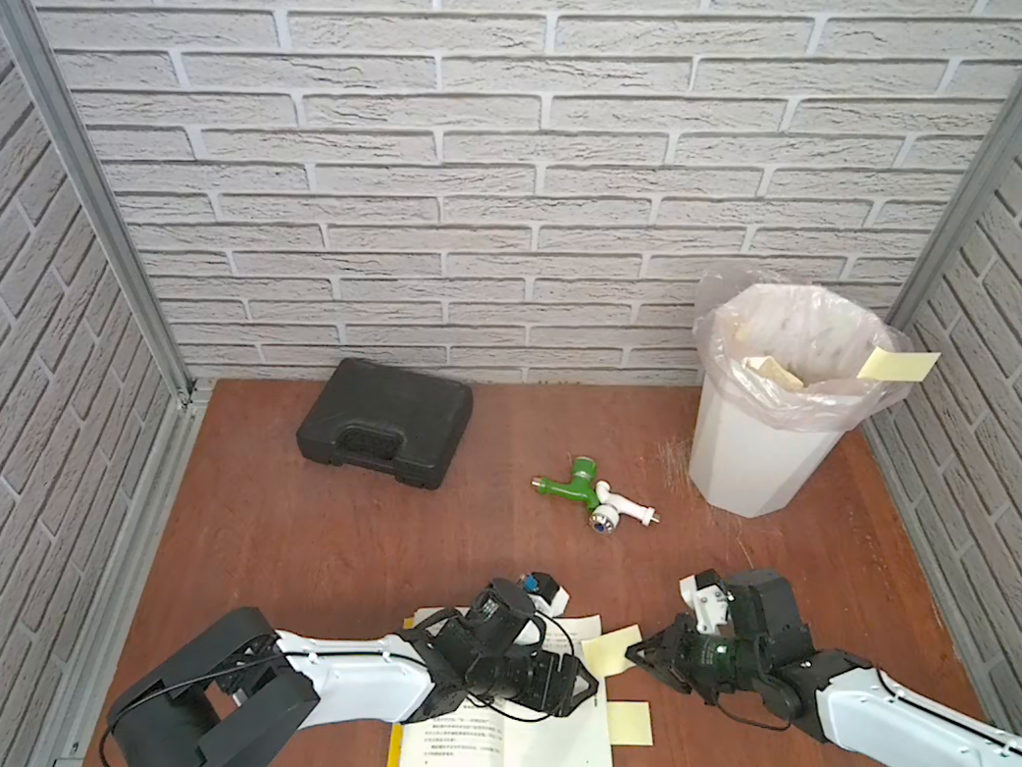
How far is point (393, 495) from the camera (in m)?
1.081
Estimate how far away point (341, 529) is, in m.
1.050
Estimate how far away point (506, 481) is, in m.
1.111
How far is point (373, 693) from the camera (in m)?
0.576
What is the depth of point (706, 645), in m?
0.775
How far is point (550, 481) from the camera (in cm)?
108.5
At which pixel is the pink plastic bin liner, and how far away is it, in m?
(771, 368), 0.843 m
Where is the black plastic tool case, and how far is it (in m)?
(409, 425), 1.089 m
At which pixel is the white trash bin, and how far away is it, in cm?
(754, 467), 95.5 cm
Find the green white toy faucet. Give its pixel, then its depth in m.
(607, 506), 1.044 m
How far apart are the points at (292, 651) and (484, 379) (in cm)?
81.3
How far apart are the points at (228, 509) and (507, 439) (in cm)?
44.5
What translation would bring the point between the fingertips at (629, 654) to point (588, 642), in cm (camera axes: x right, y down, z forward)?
-4.5, -0.7, 2.8
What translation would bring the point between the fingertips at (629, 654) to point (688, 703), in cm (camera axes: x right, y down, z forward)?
7.7, 6.6, 1.6
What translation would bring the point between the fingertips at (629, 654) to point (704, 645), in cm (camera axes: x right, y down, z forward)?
6.3, -3.6, -9.5
